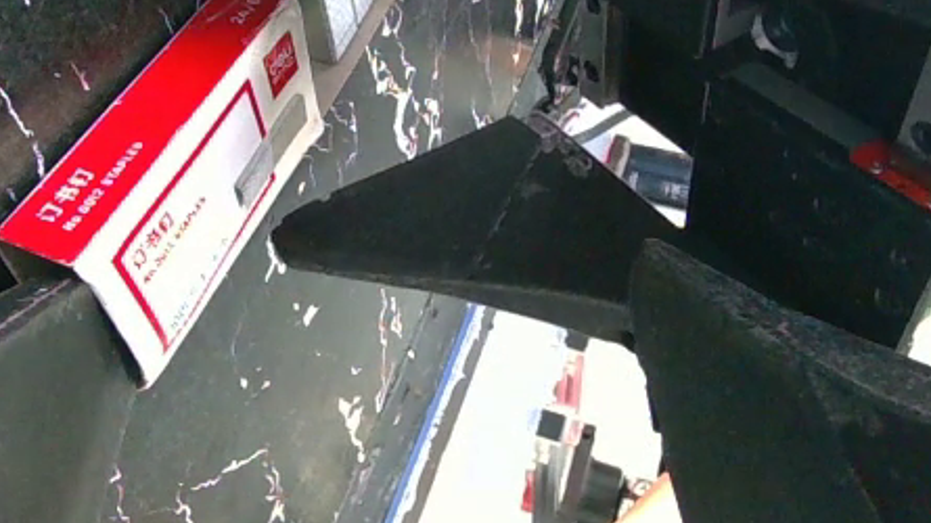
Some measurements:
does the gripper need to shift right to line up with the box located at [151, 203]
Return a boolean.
False

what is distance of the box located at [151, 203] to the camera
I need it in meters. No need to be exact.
0.13m

